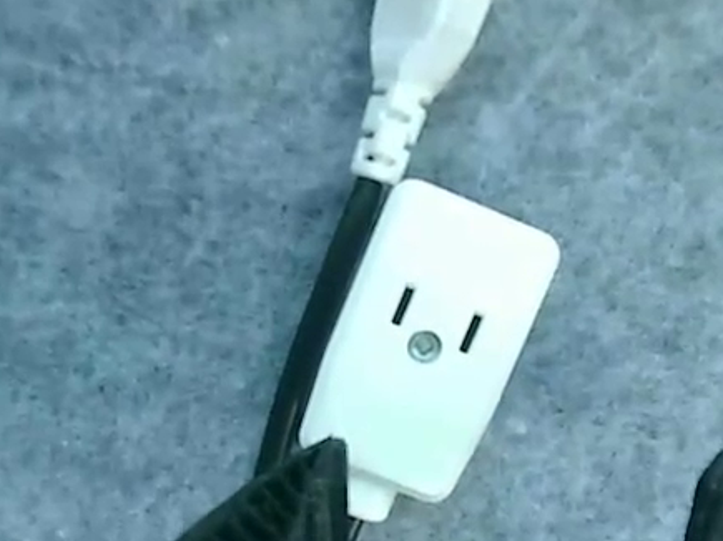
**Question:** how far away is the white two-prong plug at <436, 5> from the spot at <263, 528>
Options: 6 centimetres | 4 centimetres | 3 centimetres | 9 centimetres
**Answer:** 9 centimetres

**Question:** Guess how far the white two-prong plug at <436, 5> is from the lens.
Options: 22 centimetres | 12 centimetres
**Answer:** 12 centimetres

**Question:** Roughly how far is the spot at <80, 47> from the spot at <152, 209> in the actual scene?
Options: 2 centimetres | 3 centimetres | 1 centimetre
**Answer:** 3 centimetres

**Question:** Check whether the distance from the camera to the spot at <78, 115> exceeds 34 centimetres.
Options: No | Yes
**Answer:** No

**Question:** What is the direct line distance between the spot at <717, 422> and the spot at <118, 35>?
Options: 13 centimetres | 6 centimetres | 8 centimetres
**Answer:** 13 centimetres

